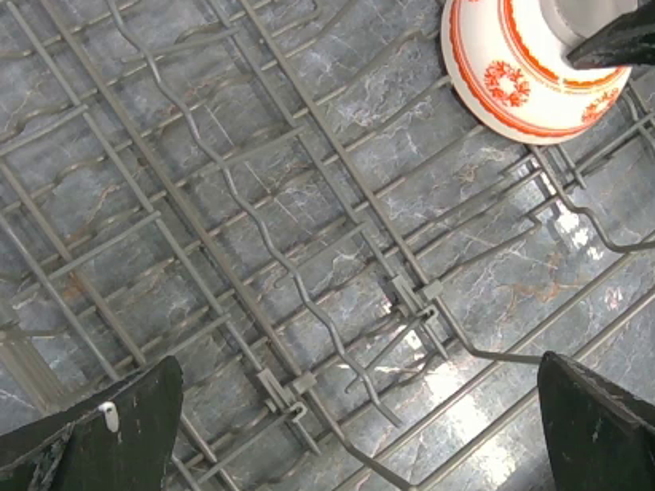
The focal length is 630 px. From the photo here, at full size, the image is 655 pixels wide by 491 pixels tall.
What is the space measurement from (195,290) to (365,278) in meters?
0.09

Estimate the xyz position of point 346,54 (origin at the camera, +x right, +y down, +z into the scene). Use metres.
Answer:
(0.011, -0.103, 0.348)

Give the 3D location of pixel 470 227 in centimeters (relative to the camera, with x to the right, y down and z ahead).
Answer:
(8.1, -1.0, 35.0)

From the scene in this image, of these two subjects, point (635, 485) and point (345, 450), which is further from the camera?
point (345, 450)

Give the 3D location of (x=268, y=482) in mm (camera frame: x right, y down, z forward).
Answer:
(-29, 116, 300)

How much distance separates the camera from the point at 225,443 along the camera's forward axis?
304mm

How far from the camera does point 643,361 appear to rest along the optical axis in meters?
0.36

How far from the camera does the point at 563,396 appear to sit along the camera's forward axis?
12.6cm

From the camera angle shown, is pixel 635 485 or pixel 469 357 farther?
pixel 469 357

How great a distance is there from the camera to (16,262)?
295 millimetres

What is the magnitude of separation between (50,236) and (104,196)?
1.22 inches

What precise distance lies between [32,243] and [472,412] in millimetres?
239

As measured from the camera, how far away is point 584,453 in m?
0.11

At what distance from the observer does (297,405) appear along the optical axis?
11.89 inches

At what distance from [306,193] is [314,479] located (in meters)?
0.15

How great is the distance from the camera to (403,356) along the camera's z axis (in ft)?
1.09

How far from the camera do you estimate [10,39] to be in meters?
0.31

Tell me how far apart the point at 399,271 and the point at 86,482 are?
0.25 metres

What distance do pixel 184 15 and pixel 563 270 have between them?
250 millimetres

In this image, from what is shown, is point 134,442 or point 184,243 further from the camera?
point 184,243

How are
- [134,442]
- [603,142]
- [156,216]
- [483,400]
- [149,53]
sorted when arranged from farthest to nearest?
[603,142] → [483,400] → [156,216] → [149,53] → [134,442]

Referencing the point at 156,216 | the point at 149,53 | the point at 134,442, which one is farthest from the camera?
the point at 156,216

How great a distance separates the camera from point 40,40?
313mm
